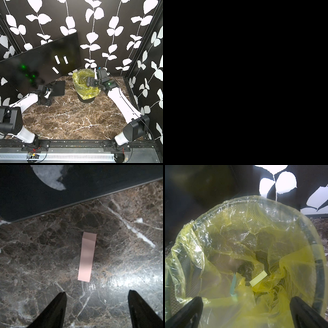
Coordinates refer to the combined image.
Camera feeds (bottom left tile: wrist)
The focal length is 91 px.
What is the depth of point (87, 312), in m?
0.15
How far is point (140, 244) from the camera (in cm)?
13.1
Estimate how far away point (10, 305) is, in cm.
16.1
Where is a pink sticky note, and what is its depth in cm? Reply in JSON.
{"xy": [87, 256], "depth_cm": 13.9}
